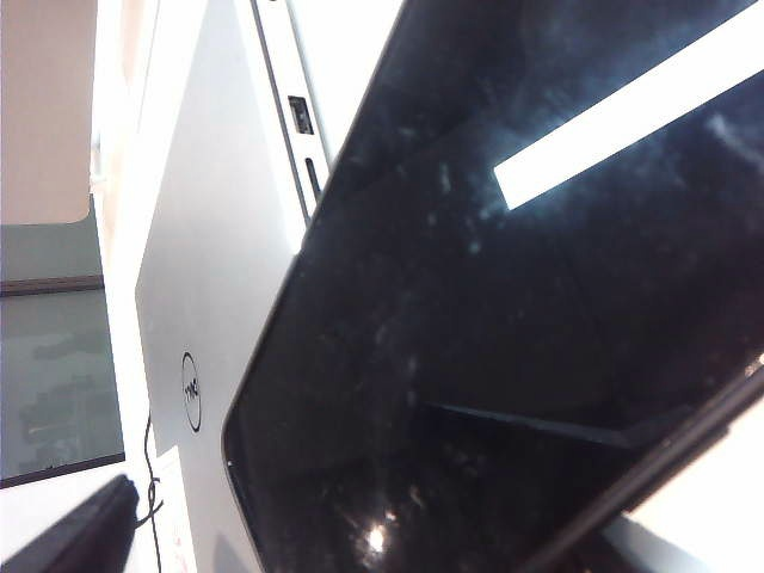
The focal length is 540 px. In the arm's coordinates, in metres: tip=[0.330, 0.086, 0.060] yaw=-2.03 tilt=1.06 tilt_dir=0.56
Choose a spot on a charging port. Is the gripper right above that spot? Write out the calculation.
Charging port: pixel (299, 104)
Going straight down, the gripper lands at: (430, 471)
Gap right in the image ≈ -0.077 m
Gap up in the image ≈ 0.087 m
Image right, in the arm's axes = (cos(yaw), sin(yaw)) = (cos(-2.03), sin(-2.03)) = (-0.443, -0.896)
Image up, in the arm's axes = (-sin(yaw), cos(yaw)) = (0.896, -0.443)
Move = gap right × image right + gap up × image up = -0.077 × (-0.443, -0.896) + 0.087 × (0.896, -0.443) = (0.112, 0.030) m
Target = tip + move = (0.330, 0.086) + (0.112, 0.030) = (0.442, 0.116) m
Length of the move = √(0.112² + 0.030²) = 0.116 m
Lined up (within 0.02 m)? 0.116 ≥ 0.02, so no
